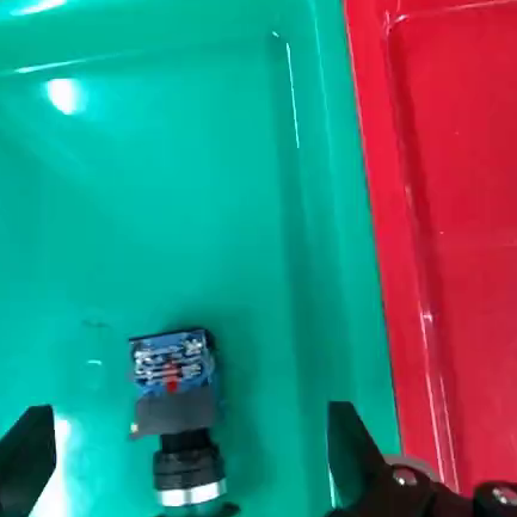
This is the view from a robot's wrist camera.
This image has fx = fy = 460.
lateral offset of the green tray at (82, 168) from the gripper fingers?
1) 65 mm to the left
2) 65 mm to the right
1)

Is the red tray at (478, 49) further left than the gripper is?
1) No
2) Yes
1)

What's the tool-frame vertical offset between the gripper's line and the green tray at (82, 168)?
1) 84 mm down
2) 84 mm up
2)

